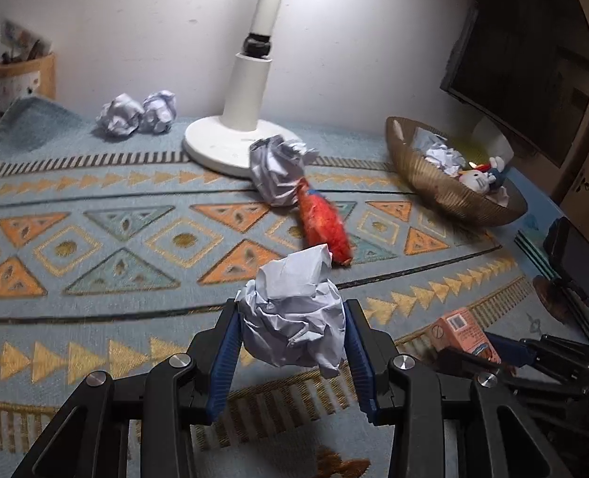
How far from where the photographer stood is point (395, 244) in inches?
11.34

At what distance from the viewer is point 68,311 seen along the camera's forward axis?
13.9 cm

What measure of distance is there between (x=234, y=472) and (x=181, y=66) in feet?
1.438

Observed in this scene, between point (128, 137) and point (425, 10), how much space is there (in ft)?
1.771

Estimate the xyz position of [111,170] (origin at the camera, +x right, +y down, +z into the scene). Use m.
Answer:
(-0.193, -0.072, 0.254)

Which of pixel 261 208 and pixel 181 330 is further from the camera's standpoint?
pixel 261 208

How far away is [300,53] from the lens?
0.376 meters

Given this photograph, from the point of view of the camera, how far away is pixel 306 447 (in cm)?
12.7

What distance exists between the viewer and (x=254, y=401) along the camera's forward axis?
0.141m

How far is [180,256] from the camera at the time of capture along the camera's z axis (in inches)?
7.97

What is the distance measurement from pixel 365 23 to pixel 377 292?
423 mm

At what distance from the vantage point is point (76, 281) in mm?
156

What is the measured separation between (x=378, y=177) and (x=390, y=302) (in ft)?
0.760

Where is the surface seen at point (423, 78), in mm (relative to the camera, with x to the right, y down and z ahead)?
(261, -320, 471)

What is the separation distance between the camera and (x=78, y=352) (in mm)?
124

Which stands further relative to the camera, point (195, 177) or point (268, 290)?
point (195, 177)

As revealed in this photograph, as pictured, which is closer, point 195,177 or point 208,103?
point 195,177

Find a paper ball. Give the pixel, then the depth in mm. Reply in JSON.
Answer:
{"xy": [293, 322], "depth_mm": 99}
